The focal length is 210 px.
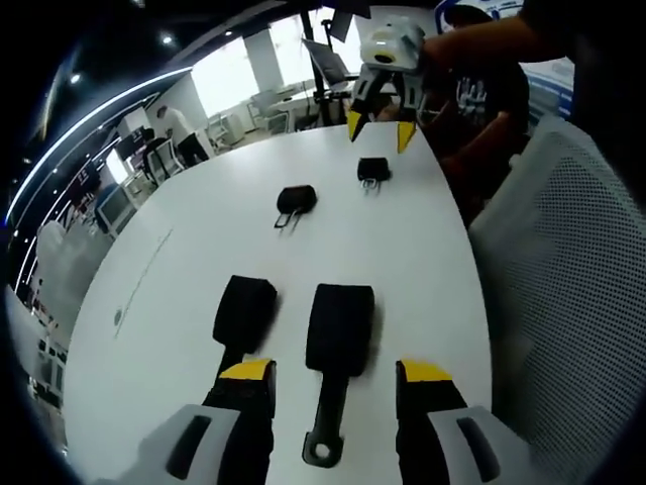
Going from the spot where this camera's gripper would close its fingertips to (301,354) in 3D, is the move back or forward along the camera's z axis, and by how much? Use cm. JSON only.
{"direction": "forward", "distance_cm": 6.0}

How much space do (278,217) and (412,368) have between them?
26.9 centimetres

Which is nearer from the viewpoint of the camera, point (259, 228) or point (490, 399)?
point (490, 399)

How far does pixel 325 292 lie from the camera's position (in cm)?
17.6

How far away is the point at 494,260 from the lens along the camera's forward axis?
0.191 meters

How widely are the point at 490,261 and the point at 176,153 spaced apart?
3453 millimetres

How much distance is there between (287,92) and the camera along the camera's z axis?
2493mm

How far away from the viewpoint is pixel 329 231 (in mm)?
265

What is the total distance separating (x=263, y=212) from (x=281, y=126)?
2.147 metres

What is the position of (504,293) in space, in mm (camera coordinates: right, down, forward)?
(180, 38, 169)

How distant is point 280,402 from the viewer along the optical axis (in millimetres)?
150

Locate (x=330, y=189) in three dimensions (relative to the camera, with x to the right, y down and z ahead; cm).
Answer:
(-0.3, -10.8, 32.6)

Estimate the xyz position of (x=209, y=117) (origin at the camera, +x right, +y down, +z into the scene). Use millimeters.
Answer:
(-2487, -2825, 3095)

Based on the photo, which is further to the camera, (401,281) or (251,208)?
(251,208)

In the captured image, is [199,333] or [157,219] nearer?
[199,333]

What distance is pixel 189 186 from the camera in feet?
1.764

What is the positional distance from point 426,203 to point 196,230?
15.62 inches

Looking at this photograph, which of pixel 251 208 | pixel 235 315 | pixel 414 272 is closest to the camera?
pixel 235 315

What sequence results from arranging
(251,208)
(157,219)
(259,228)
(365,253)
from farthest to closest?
1. (157,219)
2. (251,208)
3. (259,228)
4. (365,253)

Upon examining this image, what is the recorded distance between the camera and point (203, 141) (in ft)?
7.927

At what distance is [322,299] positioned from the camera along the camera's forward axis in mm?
173

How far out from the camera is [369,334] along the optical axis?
16.2 cm

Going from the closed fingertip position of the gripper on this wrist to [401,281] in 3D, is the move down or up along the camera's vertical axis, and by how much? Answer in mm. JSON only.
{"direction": "up", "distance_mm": 35}

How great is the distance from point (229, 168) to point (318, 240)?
446 millimetres

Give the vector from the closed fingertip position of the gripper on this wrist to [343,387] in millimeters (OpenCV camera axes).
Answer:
(5, 44, 32)

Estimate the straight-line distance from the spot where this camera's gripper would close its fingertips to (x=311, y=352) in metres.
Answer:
0.042

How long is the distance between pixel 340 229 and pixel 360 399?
19.1cm
